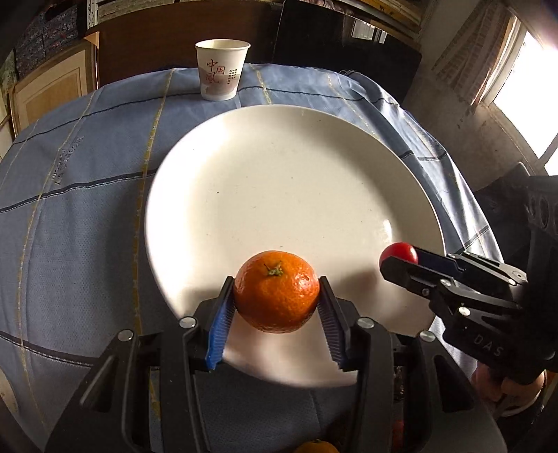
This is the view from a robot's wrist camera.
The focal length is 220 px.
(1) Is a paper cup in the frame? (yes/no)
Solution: yes
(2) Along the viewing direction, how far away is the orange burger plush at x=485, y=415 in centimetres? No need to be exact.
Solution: I can't spot any orange burger plush.
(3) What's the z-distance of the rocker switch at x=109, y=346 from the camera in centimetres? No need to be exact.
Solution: I can't answer that: there isn't a rocker switch in the photo.
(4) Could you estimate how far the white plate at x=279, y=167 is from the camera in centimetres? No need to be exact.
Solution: Maybe 20 cm.
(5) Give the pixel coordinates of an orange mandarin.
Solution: x=276, y=291
